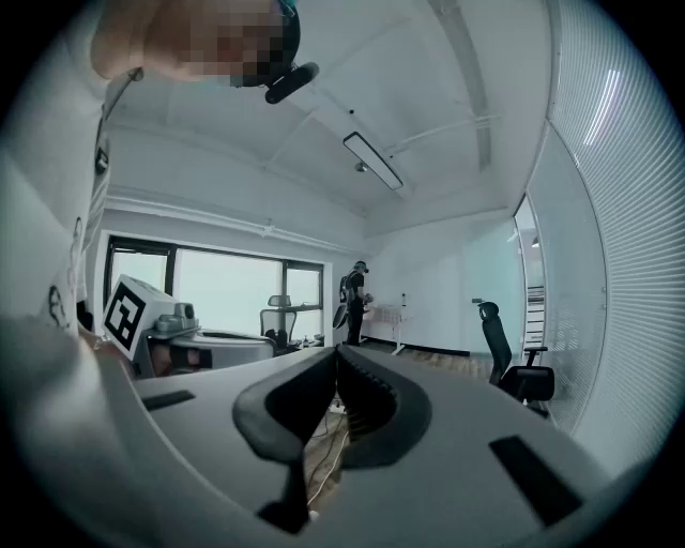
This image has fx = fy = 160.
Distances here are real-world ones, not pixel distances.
### Distance, the spot at pixel column 271, row 323 to the spot at pixel column 279, row 216? No need to be exact.
1.6 m

### Order the spot at pixel column 303, row 203 and the spot at pixel column 271, row 323 by distance to the camera: which is closest?
the spot at pixel column 271, row 323

### What is the distance between the camera and the spot at pixel column 279, row 216? No need to be exact.
2.4 m

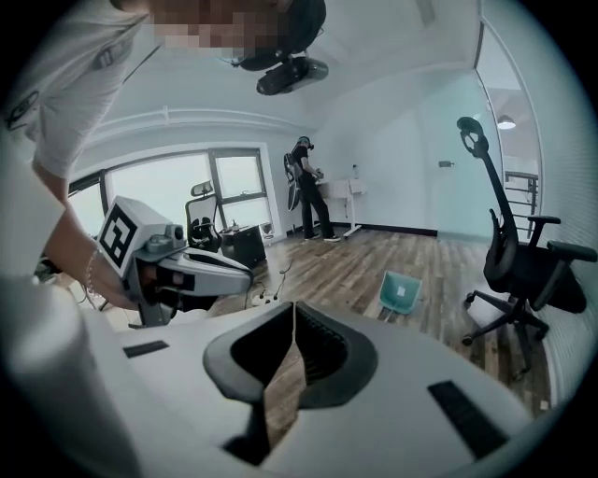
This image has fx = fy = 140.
### Distance, the spot at pixel column 283, row 128 to the spot at pixel column 291, row 258? No need to be exact.
2.3 m

### Order the spot at pixel column 320, row 281 and the spot at pixel column 291, row 258 by distance to the camera: which is closest?
the spot at pixel column 320, row 281

### What is the distance between the camera and the spot at pixel column 183, row 217? No need to be exact.
1.9 m

